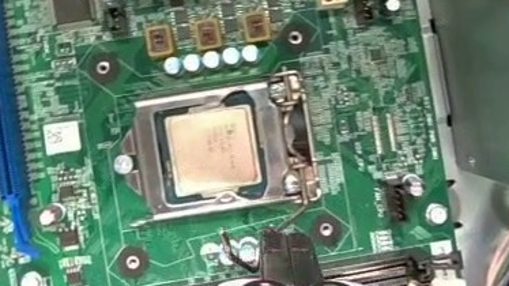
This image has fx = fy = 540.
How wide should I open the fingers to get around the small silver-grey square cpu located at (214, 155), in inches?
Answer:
approximately 1.3 inches
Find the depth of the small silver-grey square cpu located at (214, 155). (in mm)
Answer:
approximately 202 millimetres
